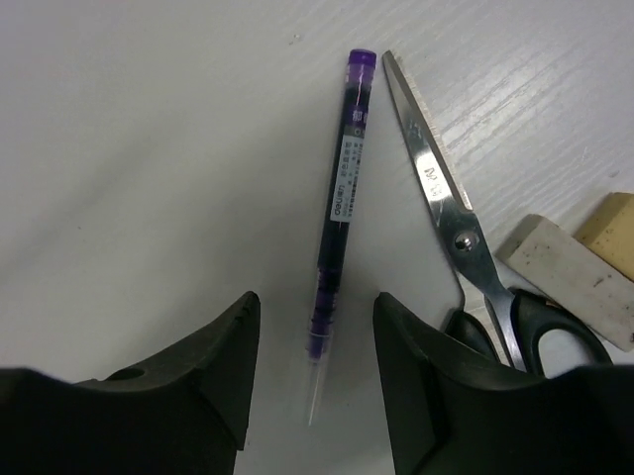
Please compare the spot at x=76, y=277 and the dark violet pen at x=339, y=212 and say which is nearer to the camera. dark violet pen at x=339, y=212
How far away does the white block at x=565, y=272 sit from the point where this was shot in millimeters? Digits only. 131
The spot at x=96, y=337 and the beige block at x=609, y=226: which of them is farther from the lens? spot at x=96, y=337
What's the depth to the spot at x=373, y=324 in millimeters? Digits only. 147
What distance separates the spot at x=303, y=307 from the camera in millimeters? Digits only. 155
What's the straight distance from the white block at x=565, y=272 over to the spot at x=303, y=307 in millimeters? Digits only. 94
